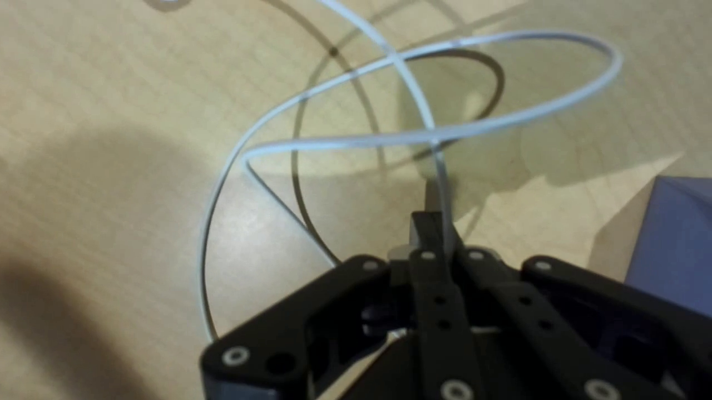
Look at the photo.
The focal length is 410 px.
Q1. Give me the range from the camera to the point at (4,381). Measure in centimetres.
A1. About 24.6 cm from the camera.

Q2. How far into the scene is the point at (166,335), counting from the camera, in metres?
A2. The point at (166,335) sits about 0.226 m away.

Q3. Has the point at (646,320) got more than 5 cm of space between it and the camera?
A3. Yes

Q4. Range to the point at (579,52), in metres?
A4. Close to 0.158 m.

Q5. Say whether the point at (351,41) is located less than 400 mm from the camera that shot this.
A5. Yes

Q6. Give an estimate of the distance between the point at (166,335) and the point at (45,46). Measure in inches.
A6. Approximately 6.0 in.

